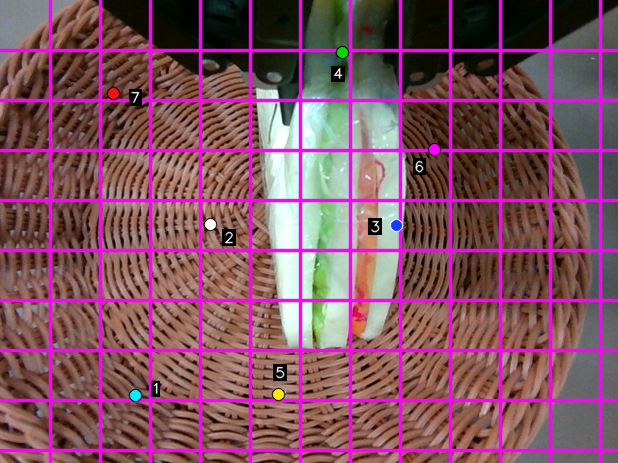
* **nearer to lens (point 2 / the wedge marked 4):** The wedge marked 4.
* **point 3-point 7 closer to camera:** Point 3.
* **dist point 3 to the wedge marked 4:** 6.2 centimetres.
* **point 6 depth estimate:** 22.9 centimetres.
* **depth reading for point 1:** 17.4 centimetres.
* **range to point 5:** 18.5 centimetres.
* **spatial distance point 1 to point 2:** 9.0 centimetres.
